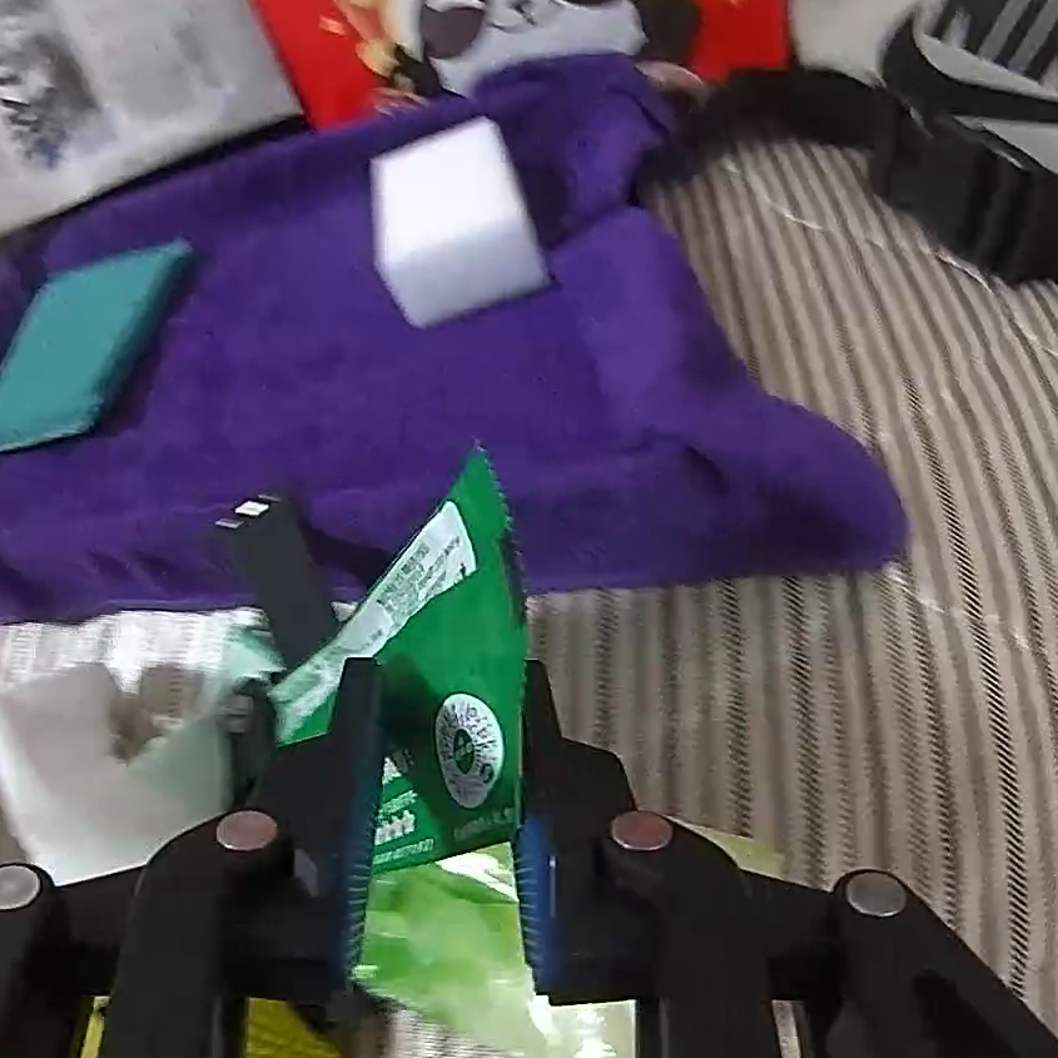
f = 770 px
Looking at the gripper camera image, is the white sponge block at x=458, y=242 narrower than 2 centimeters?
no
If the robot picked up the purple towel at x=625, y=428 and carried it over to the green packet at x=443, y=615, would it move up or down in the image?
down
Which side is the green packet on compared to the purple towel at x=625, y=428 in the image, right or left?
left
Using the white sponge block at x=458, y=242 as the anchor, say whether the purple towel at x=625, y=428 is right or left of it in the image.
right
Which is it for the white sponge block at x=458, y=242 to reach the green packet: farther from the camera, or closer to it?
closer
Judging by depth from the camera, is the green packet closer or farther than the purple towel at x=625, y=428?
closer
